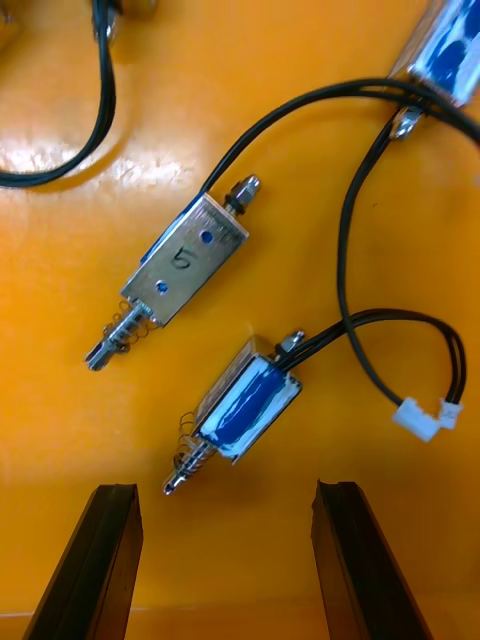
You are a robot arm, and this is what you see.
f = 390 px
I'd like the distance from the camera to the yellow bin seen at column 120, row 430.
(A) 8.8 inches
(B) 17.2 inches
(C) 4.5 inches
(C)
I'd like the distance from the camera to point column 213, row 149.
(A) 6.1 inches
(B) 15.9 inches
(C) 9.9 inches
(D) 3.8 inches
(D)
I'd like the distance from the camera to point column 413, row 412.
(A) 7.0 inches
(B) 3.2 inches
(B)
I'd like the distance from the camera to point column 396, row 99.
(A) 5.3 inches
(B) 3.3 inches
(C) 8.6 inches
(B)
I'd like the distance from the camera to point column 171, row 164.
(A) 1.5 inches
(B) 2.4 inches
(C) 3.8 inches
(C)
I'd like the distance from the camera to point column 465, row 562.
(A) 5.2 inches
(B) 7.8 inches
(A)
